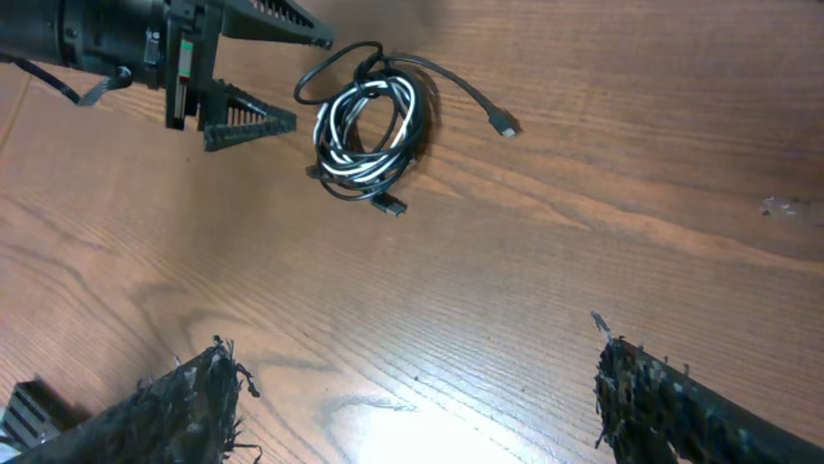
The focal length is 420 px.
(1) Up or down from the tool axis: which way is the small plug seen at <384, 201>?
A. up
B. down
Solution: B
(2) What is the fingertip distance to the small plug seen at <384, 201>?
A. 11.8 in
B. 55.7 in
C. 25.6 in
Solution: A
